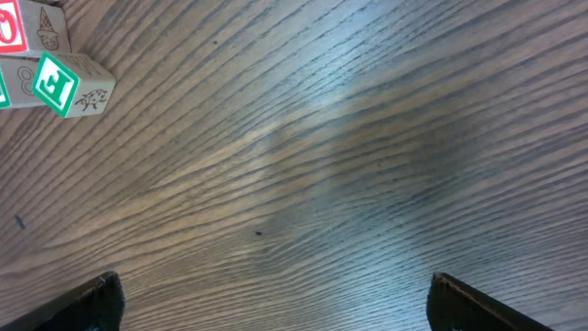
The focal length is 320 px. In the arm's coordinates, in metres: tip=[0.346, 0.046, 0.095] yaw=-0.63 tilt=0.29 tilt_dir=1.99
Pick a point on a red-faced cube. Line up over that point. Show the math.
Red-faced cube: at (26, 23)
Where the gripper would land: (318, 184)
Gap right in the picture: about -0.173 m
Gap up in the picture: about 0.093 m
Picture right, in the arm's axes = (cos(yaw), sin(yaw)) = (cos(-0.63), sin(-0.63)) = (0.808, -0.589)
Picture up, in the arm's axes = (-sin(yaw), cos(yaw)) = (0.589, 0.808)
Move = gap right * picture right + gap up * picture up = -0.173 * (0.808, -0.589) + 0.093 * (0.589, 0.808) = (-0.085, 0.177) m
Goal = tip + move = (0.346, 0.046) + (-0.085, 0.177) = (0.261, 0.223) m
Length of the move = sqrt((-0.085)^2 + 0.177^2) = 0.196 m
Already lined up (within 0.02 m)? 0.196 >= 0.02, so no
